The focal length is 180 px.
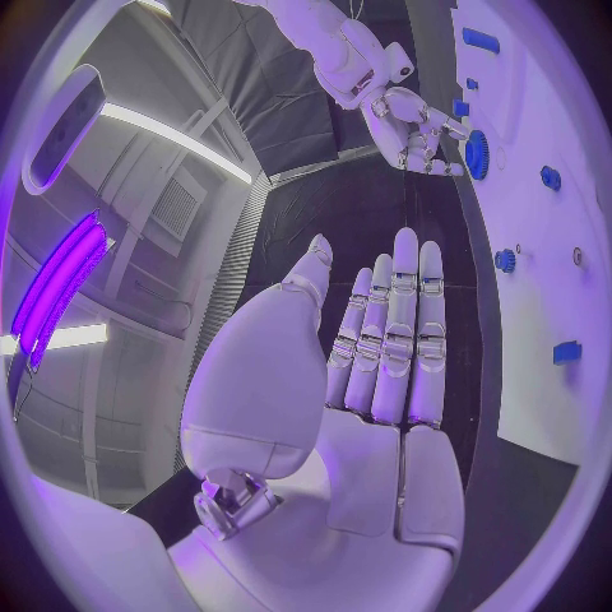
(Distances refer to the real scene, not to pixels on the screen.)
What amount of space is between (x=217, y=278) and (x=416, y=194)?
157.7cm

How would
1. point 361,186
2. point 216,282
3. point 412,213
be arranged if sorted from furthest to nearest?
point 216,282 > point 361,186 > point 412,213

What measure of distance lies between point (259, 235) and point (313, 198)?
46.6cm

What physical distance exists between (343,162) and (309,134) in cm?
28.5

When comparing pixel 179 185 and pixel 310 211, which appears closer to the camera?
pixel 310 211

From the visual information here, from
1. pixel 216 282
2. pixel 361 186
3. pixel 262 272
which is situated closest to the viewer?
pixel 361 186

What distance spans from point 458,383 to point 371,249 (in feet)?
1.91

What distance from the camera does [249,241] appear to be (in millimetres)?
1290

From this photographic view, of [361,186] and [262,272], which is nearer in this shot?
[361,186]

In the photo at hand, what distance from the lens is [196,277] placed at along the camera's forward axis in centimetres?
162.6

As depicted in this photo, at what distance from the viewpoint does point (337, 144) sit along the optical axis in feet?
3.27

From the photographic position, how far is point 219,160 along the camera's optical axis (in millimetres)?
1289

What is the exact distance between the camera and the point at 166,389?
1.27 meters

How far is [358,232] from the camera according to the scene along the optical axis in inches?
31.75

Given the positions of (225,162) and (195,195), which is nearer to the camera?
(225,162)

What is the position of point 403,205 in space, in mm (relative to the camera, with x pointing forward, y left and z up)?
(724, -475, 415)

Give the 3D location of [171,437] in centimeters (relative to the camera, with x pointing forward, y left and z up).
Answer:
(105.2, 118.6, -89.2)

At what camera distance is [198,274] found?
163.2 cm

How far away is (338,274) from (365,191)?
442mm

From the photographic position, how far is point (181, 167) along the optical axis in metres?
1.47

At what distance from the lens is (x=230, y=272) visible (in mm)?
1325

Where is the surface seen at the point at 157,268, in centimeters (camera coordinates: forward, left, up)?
(141.6, 162.7, 35.5)

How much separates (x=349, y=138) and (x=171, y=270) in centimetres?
199.5
